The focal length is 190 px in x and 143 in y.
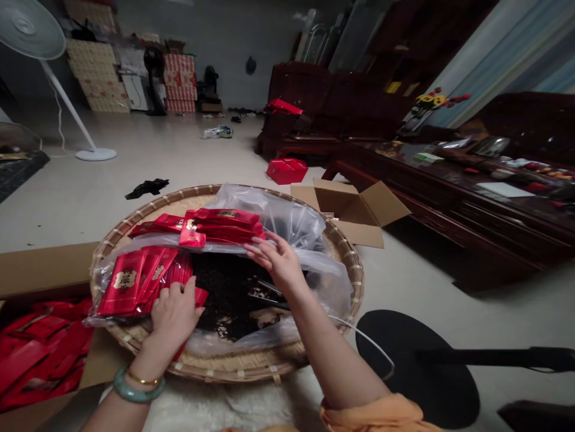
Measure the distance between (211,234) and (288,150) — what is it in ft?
5.69

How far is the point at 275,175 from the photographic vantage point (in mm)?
1822

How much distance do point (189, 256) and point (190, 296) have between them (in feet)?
0.48

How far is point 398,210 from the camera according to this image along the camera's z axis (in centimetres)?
100.8

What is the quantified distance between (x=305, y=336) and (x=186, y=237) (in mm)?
306

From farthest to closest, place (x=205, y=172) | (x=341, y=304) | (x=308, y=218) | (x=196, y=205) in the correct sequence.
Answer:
(x=205, y=172), (x=196, y=205), (x=308, y=218), (x=341, y=304)

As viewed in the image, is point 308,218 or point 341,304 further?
point 308,218

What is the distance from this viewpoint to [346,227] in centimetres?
94.2

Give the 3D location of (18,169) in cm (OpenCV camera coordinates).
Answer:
(-192.4, -44.8, 91.8)

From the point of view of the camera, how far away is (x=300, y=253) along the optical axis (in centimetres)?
43.5

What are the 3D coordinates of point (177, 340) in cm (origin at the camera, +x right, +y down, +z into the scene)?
(-16.5, 25.0, 25.2)

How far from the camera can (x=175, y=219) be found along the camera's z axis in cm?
41.8

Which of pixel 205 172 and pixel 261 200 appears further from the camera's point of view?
pixel 205 172

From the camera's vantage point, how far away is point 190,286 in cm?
33.9

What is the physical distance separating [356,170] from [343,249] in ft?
3.57

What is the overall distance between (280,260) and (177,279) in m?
0.25

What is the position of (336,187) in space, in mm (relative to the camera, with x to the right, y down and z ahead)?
(295, -242, 1296)

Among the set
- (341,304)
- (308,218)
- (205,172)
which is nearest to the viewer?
(341,304)

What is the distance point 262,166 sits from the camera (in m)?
2.08

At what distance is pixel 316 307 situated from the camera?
30.2cm

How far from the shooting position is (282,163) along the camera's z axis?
1.77 metres

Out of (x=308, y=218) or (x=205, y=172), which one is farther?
(x=205, y=172)

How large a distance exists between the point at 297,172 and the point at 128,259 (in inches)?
66.26
